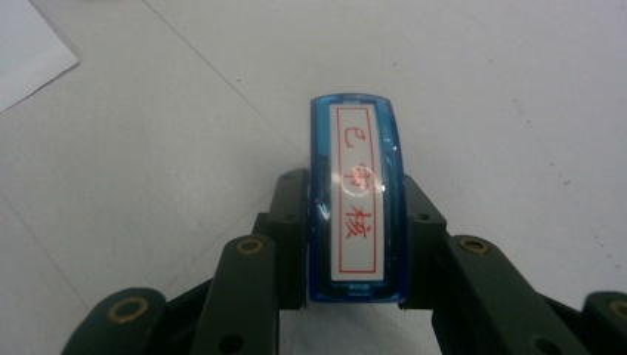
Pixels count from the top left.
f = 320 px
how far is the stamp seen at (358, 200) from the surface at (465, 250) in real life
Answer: approx. 2.6 centimetres
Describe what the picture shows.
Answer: A black gripper is holding a shiny blue object with red Chinese characters on its label above a pale, marked surface.
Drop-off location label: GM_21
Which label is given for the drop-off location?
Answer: GM_21
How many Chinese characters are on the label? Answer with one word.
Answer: Three
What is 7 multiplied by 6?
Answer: It is 42.
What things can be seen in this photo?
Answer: A blue object with a white label, black gripper fingers, a pale surface and the corner of a white sheet.
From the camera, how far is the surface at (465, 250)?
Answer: approx. 6.9 centimetres
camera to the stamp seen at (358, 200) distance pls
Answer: approx. 7.7 centimetres
